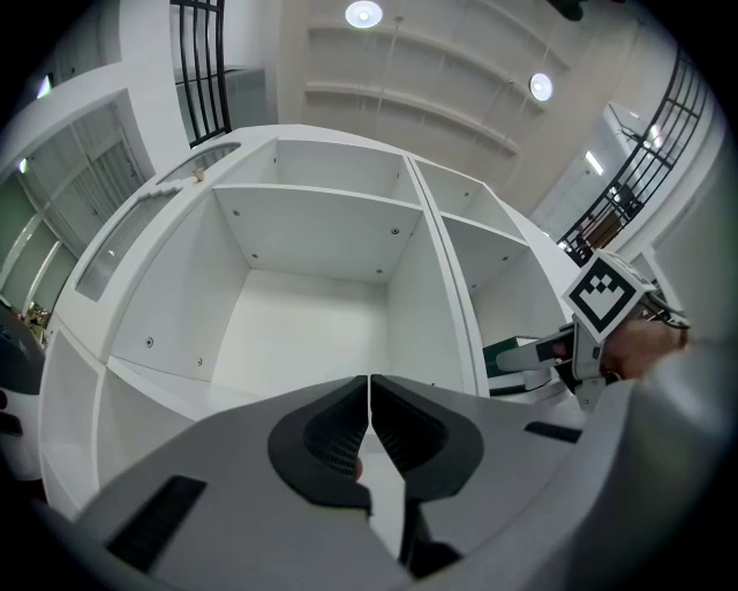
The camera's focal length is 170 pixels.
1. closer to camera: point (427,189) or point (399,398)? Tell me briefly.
Point (399,398) is the nearer one.
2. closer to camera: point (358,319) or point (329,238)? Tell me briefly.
Point (329,238) is the nearer one.
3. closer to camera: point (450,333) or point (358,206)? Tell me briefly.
Point (450,333) is the nearer one.
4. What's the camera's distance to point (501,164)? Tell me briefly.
Point (501,164) sits about 115.8 inches away.
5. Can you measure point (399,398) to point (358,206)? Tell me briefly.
~11.1 inches
